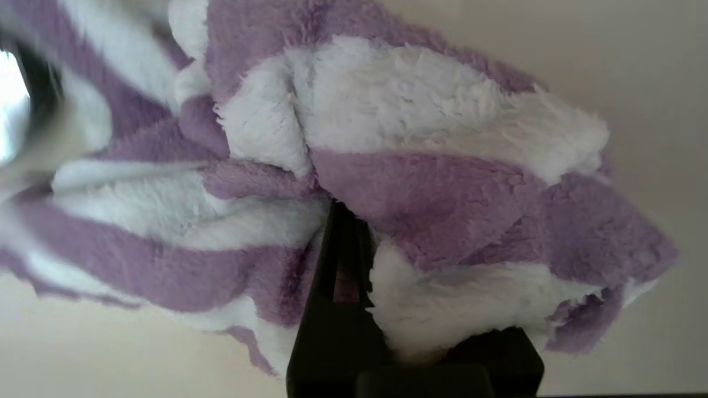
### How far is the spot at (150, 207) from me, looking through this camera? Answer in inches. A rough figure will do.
Depth: 5 inches.

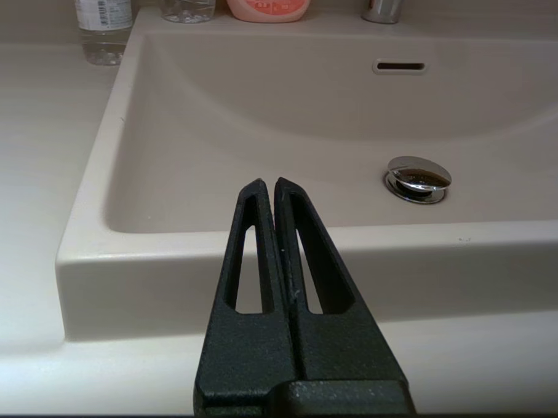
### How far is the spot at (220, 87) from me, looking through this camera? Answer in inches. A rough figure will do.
Depth: 17 inches.

